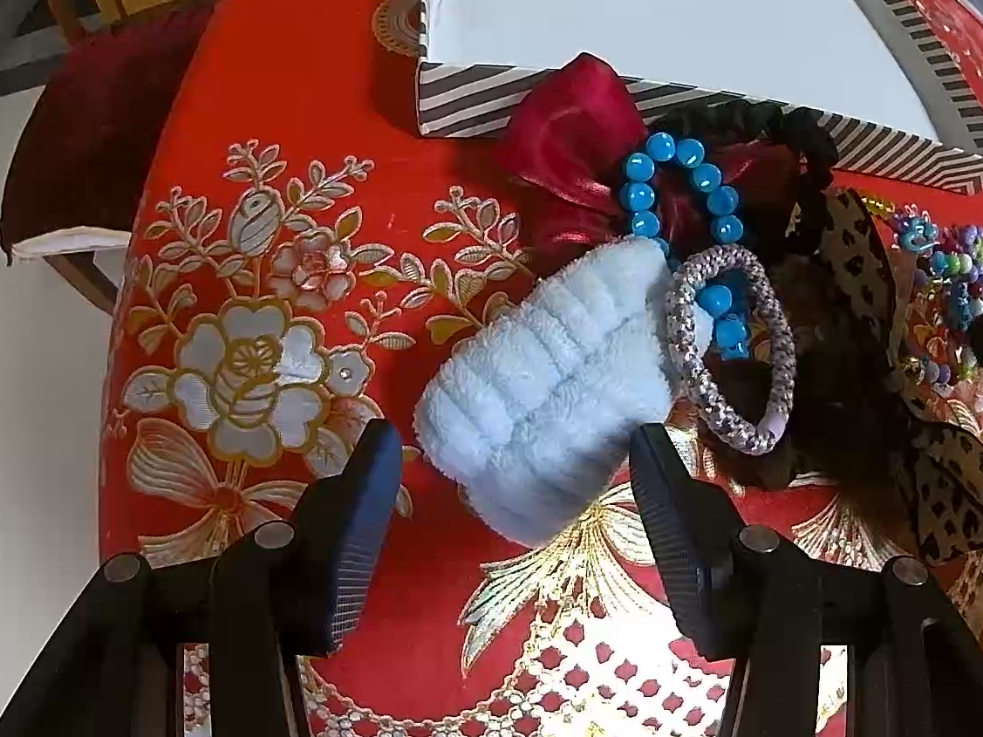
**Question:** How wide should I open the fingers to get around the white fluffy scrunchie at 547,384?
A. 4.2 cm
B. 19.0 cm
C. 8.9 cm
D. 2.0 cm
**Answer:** A

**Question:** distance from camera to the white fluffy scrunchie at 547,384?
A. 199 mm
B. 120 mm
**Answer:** B

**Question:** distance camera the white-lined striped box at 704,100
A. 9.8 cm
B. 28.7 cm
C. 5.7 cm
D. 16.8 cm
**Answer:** D

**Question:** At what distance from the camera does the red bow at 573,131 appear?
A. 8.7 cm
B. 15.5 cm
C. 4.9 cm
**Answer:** B

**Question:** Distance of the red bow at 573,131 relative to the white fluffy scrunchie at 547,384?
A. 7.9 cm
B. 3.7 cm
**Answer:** A

